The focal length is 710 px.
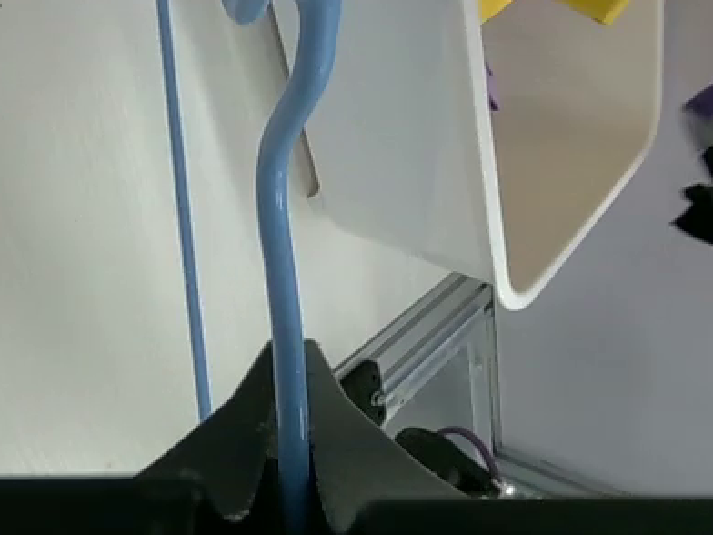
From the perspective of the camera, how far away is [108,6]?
1.202 ft

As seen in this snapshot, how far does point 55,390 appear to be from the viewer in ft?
1.26

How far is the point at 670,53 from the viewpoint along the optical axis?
0.58 metres

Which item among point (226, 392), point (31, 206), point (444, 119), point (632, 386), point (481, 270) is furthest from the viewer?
point (632, 386)

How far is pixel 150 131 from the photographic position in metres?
0.40

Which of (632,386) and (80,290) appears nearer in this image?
(80,290)

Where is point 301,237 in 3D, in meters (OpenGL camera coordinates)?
(-0.042, 0.022, -0.528)

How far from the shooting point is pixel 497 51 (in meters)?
0.62

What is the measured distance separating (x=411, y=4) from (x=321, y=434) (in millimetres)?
306

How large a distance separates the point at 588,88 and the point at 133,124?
1.249ft

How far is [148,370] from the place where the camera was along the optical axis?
1.434 ft

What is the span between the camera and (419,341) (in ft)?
2.27

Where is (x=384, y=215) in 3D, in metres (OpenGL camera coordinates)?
(0.018, 0.034, -0.474)

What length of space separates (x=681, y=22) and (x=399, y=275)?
0.978 feet

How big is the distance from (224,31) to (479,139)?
17.5 centimetres

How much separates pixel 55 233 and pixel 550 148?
1.318 feet

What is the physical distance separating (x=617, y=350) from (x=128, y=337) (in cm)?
50.7

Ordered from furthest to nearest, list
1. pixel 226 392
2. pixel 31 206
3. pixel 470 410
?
pixel 470 410, pixel 226 392, pixel 31 206

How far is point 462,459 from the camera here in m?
0.49

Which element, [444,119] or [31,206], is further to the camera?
[444,119]

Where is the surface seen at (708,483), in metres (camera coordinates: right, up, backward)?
(0.349, -0.215, -0.740)

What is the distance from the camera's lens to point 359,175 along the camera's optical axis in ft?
1.54

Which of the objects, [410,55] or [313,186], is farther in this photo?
[313,186]
